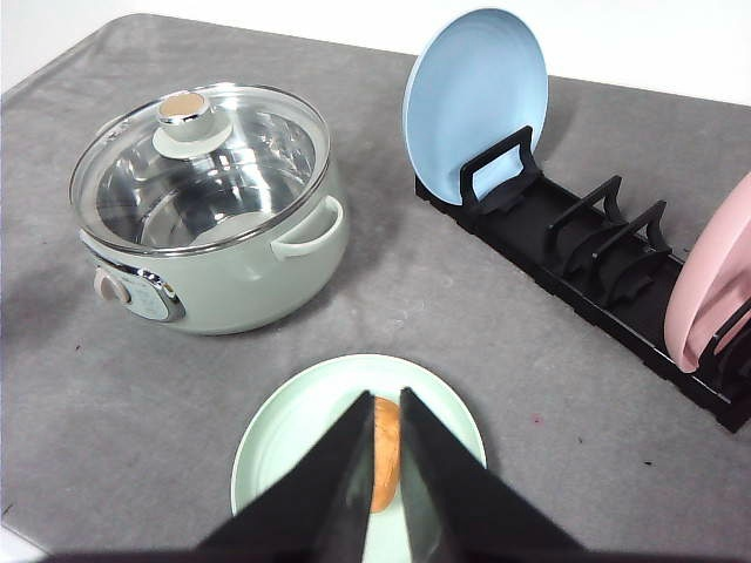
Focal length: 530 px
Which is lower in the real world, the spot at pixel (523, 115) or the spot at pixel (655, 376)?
the spot at pixel (655, 376)
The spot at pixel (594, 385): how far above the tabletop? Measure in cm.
0 cm
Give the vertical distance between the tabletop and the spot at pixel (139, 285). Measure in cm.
10 cm
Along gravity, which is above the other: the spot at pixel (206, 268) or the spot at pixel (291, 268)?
the spot at pixel (206, 268)
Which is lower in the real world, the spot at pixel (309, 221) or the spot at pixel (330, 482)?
the spot at pixel (309, 221)
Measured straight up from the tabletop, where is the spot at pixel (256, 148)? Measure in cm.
9 cm
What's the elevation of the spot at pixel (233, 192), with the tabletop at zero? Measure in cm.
5 cm
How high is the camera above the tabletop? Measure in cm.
44 cm
